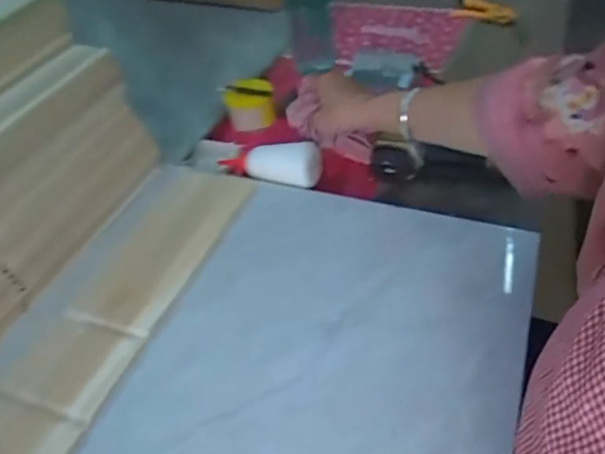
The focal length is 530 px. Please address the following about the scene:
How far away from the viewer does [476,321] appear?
542mm

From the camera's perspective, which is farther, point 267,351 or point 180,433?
point 267,351

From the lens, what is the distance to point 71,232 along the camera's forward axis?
0.64 m

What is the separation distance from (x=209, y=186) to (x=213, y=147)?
4.04 inches

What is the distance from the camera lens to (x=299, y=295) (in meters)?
0.59

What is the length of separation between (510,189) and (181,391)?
468 millimetres

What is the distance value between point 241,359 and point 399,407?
0.529 ft

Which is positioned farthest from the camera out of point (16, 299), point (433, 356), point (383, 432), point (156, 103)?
point (156, 103)

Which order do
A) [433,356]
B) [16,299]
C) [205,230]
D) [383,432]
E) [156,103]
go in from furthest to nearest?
[156,103] → [205,230] → [16,299] → [433,356] → [383,432]

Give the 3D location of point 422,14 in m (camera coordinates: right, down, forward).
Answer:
(0.259, -0.457, 1.134)

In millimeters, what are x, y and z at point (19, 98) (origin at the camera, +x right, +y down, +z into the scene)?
(-313, -143, 583)

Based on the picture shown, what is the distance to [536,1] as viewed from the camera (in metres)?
1.06

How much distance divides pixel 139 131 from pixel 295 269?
0.31m

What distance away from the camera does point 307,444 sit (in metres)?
0.47

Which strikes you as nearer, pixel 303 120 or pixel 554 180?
pixel 554 180

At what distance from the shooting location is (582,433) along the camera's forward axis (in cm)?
24.3

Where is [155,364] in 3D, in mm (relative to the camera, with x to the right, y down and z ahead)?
(-147, 138, 528)

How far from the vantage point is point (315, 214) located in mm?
689

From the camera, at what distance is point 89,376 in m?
0.53

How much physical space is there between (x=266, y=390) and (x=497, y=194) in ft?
1.28

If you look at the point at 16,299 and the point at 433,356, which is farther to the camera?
the point at 16,299

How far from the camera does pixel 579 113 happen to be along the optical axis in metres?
0.38

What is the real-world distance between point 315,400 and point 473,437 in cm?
14.4
